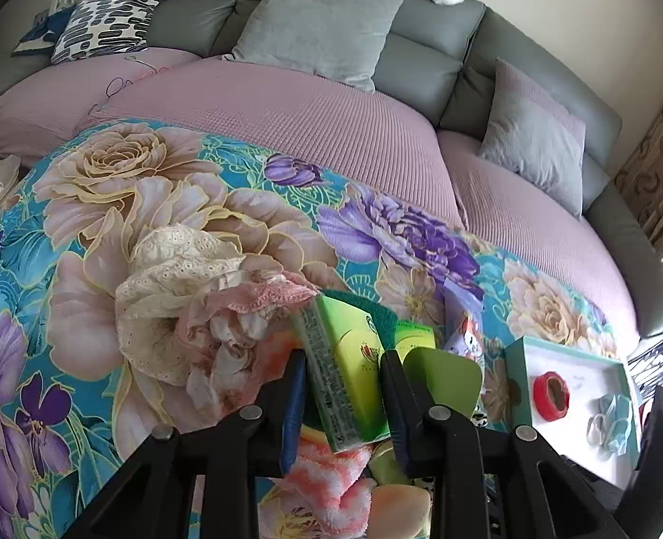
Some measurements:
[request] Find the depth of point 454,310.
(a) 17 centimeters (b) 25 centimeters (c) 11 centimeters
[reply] b
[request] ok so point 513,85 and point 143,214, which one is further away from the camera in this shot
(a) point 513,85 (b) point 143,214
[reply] a
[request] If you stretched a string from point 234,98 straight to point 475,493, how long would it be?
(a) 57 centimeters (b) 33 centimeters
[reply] a
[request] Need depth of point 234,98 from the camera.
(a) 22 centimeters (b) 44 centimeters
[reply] b
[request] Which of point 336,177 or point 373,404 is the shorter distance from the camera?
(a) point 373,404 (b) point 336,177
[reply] a
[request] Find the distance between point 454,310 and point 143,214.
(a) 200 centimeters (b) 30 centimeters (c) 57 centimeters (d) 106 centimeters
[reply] b
